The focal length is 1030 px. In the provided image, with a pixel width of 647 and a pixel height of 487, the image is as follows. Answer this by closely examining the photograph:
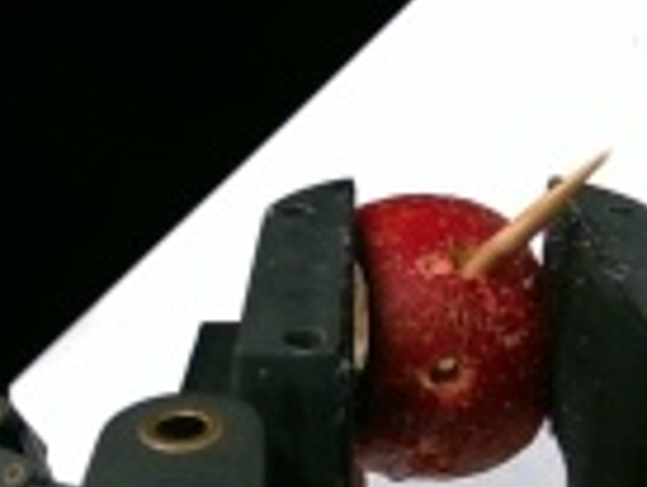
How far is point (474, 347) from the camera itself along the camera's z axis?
3.86 inches

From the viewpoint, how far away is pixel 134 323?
0.534m

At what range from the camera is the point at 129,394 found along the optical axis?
1.585ft

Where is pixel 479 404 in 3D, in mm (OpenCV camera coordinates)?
(15, 15, 98)

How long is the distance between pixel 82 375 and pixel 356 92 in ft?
0.669

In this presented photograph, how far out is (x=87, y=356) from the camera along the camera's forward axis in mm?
543

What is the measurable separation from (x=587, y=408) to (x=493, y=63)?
37.8 centimetres

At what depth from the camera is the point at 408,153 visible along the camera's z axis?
45.2 centimetres

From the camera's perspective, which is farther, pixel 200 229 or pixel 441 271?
pixel 200 229

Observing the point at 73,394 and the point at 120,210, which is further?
the point at 120,210

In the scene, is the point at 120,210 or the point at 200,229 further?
the point at 120,210

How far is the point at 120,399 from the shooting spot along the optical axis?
48.6 cm

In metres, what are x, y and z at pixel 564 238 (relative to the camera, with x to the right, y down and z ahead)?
(0.025, -0.001, 0.104)

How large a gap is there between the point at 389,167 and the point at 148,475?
393mm

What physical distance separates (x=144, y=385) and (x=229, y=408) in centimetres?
41.5

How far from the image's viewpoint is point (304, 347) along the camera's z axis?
80 millimetres

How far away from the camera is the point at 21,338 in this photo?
1063 mm
